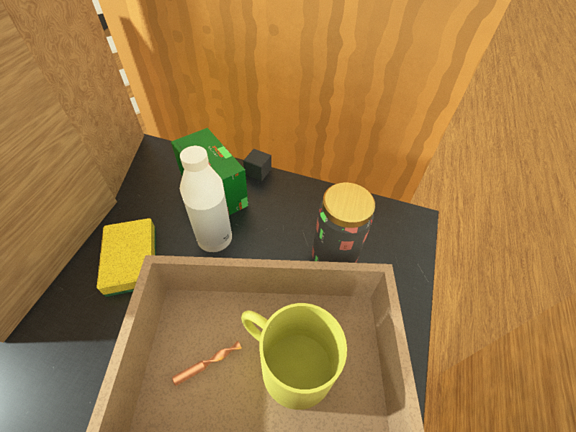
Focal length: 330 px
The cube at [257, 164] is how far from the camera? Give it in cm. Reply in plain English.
About 56.0 cm.
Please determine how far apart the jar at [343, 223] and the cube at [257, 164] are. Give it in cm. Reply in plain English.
Looks like 23.7 cm.
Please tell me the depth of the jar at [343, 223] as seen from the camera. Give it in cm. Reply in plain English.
Maybe 37.6 cm.
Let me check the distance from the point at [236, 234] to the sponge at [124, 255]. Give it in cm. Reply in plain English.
Close to 15.8 cm.
